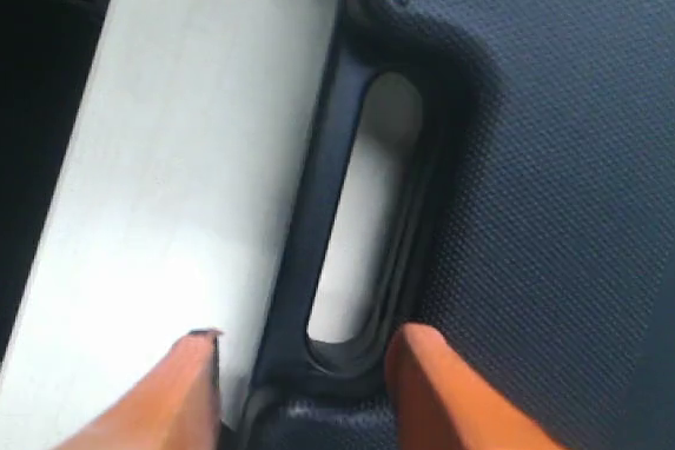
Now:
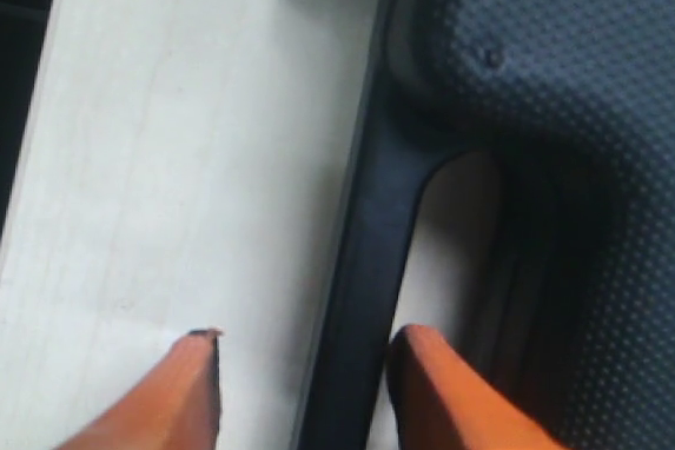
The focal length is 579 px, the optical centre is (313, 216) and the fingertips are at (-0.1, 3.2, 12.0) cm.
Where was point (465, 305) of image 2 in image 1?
[393, 203]
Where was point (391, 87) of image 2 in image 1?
[347, 22]
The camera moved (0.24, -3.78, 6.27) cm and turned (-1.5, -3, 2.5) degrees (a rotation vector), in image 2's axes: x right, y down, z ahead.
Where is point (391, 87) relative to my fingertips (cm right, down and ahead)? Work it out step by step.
Same point in image 1: (347, 22)
Lens distortion: small
Corrected for the turn = (347, 22) rotated by (1.5, 3, -2.5) degrees = (369, 2)
Shift in y = 2 - 87 = -85 px
Pixels from centre = 2 - 216 = -214 px
Depth = (focal length * move down - pixels from centre * move ahead) / shift = (579 * (-3.78) - (-214) * 6.27) / (-85) = (-2188.62 - (-1341.78)) / (-85) = -846.84 / (-85) = 10.0 cm
Right of the camera = (x - centre x) * depth / focal length = (391 - 313) * 10.0 / 579 = 1.3 cm
Down from the camera = (y - centre y) * depth / focal length = (87 - 216) * 10.0 / 579 = -2.2 cm
Offset = (right, down, depth) - fingertips = (1.3, -2.2, 10.0) - (-0.1, 3.2, 12.0) = (1.4, -5.4, -2.0) cm
Between the fingers? no
